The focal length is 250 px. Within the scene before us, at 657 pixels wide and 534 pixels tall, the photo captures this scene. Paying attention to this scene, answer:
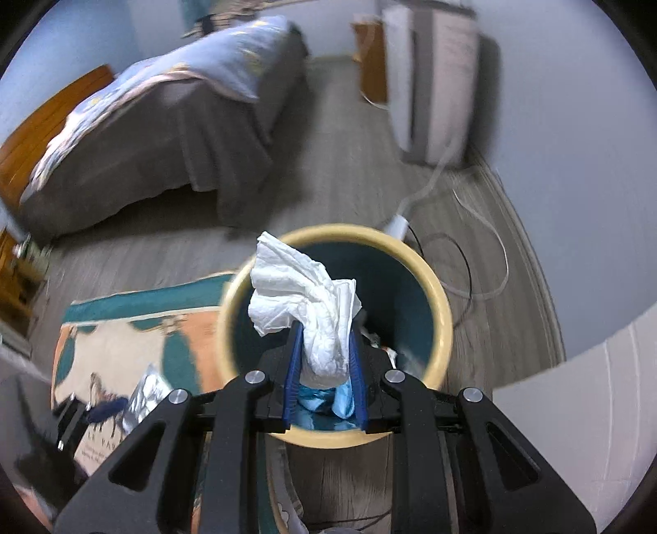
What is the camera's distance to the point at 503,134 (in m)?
0.525

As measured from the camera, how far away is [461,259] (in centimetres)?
57.8

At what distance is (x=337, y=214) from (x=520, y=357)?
61.4 centimetres

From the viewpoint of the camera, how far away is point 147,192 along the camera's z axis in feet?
2.311

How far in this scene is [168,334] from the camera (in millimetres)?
297

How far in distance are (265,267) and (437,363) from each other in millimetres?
187

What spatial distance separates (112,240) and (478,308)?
1.387m

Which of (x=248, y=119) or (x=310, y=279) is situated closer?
(x=310, y=279)

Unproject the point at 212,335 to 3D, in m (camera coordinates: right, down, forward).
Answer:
(-0.143, 0.084, 0.290)

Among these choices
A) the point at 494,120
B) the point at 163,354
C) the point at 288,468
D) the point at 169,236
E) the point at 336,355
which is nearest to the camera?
the point at 336,355

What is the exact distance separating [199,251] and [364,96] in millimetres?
1176

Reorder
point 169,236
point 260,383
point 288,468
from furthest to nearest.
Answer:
point 169,236
point 288,468
point 260,383

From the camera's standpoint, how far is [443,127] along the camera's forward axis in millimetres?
678

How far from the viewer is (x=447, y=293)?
0.536 meters

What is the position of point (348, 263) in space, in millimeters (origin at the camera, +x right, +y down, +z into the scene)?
(31, -8, 350)

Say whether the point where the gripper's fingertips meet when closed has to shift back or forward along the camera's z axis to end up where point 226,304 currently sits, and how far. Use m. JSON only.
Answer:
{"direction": "forward", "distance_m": 0.151}

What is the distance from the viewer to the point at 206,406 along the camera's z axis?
6.7cm

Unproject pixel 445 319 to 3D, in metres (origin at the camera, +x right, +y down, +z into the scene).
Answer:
(0.125, 0.053, 0.239)

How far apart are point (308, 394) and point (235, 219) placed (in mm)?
578

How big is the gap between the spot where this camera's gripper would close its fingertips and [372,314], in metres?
0.319

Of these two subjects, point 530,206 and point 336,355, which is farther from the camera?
point 530,206

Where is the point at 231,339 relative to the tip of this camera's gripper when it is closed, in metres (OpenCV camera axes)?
(-0.107, 0.044, 0.136)

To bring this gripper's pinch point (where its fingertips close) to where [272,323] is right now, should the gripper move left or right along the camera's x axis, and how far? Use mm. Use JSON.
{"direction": "left", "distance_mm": 30}

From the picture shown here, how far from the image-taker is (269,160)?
768mm

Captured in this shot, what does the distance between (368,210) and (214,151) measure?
1.518 feet

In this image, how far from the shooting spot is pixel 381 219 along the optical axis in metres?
0.685

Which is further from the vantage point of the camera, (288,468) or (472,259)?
(472,259)
